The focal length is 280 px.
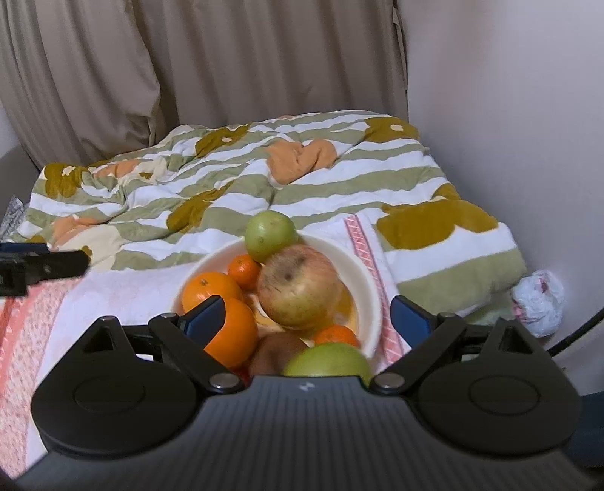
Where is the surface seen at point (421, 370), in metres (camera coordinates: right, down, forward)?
(0.029, 0.035, 0.060)

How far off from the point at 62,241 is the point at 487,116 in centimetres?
138.5

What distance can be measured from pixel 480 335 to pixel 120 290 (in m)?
0.402

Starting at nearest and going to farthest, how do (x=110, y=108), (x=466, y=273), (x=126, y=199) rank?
(x=466, y=273), (x=126, y=199), (x=110, y=108)

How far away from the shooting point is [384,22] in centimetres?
94.1

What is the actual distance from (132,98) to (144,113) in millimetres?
101

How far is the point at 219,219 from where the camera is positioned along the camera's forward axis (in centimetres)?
62.7

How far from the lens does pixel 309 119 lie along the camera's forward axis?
3.645ft

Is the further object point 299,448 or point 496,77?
point 496,77

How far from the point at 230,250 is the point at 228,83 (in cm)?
116.5

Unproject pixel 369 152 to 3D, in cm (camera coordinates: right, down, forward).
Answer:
(19.5, -24.4, 82.5)

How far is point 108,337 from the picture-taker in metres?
0.073

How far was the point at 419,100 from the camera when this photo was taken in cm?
102.0

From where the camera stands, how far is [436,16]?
663mm

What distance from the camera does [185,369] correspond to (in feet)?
0.204

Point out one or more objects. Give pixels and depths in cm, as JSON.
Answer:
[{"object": "kiwi", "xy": [278, 351], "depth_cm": 19.8}, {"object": "large reddish apple", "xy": [298, 289], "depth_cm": 21.5}, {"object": "crumpled white bag", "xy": [538, 302], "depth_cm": 46.6}, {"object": "green apple", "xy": [270, 230], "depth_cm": 26.4}, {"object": "white bowl", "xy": [368, 287], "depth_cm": 24.4}]

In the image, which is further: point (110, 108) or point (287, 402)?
point (110, 108)

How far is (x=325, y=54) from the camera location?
1.107 metres
